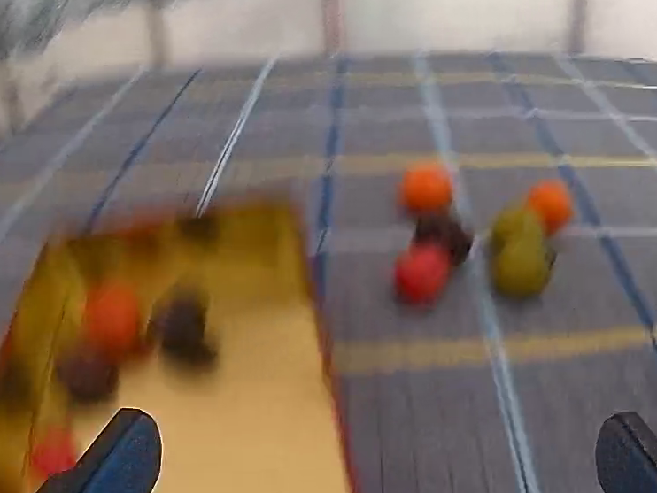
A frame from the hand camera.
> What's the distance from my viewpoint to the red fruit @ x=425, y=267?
324 millimeters.
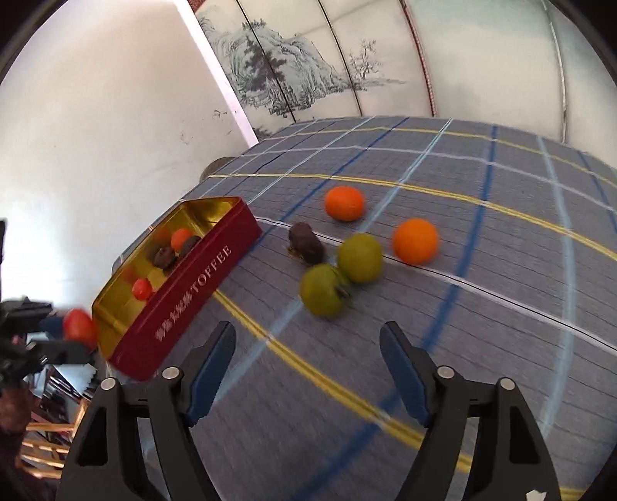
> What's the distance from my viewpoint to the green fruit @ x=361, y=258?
164 millimeters.
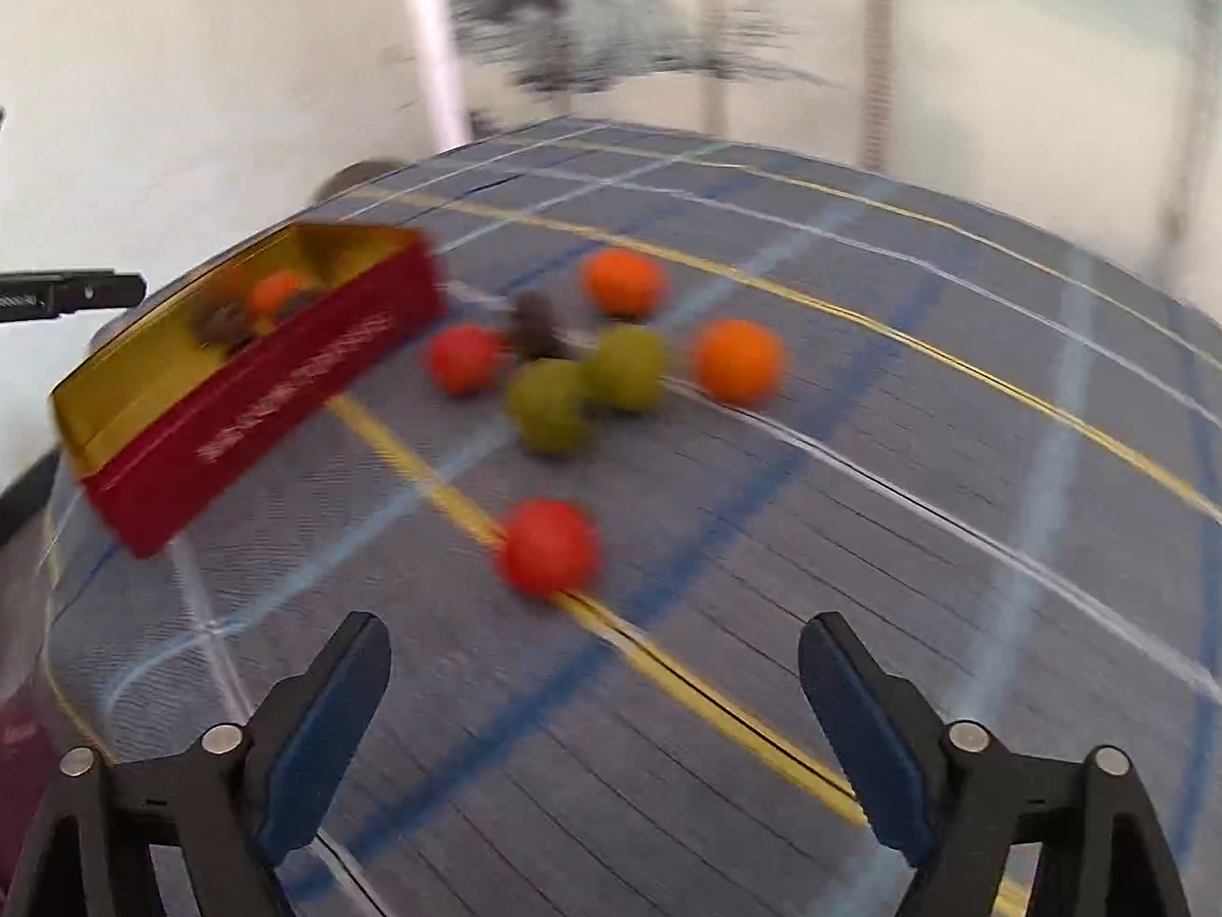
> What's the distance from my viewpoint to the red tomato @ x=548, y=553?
168 millimeters.
